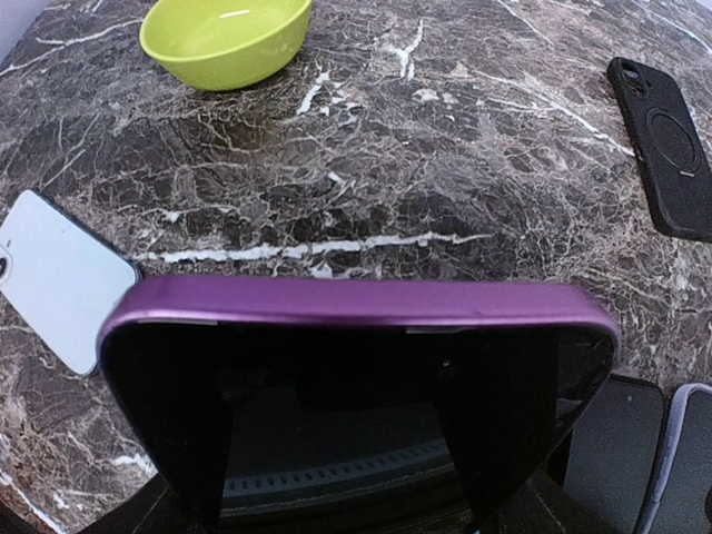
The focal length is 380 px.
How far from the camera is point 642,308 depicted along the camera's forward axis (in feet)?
0.564

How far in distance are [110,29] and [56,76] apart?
0.224 ft

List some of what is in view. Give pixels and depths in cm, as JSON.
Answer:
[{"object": "lime green bowl", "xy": [225, 38], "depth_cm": 22.7}]

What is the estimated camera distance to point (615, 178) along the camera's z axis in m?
0.197

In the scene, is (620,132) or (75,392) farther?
(620,132)

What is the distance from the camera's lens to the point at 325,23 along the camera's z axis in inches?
9.59

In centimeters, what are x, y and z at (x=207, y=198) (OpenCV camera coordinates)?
(-7.8, -3.9, 20.2)

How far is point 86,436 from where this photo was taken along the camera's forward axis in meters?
0.164

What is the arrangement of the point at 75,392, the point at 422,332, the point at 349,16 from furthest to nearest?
the point at 349,16
the point at 75,392
the point at 422,332

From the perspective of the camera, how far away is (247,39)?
0.225 metres

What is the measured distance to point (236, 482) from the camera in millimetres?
62

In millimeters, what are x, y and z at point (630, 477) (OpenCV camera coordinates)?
(144, 106, 136)

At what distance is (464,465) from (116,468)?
7.41 inches

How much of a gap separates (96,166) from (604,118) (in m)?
0.354

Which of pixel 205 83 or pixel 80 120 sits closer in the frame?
pixel 205 83

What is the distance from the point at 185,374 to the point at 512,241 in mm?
180

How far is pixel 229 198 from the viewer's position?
0.661 feet

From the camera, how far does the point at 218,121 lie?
8.61 inches
